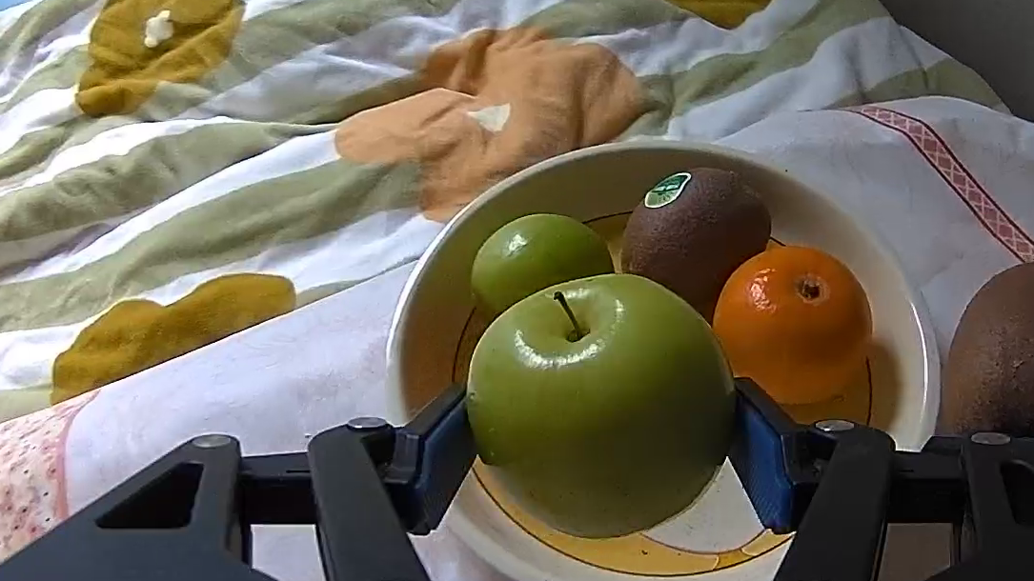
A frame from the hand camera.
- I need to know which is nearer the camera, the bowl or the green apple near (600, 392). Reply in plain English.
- Between the bowl and the green apple near (600, 392), the one more in the foreground is the green apple.
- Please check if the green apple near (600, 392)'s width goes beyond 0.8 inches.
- yes
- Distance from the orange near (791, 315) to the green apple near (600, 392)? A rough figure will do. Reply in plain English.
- Straight-line distance, the green apple near (600, 392) to the orange near (791, 315): 5 inches.
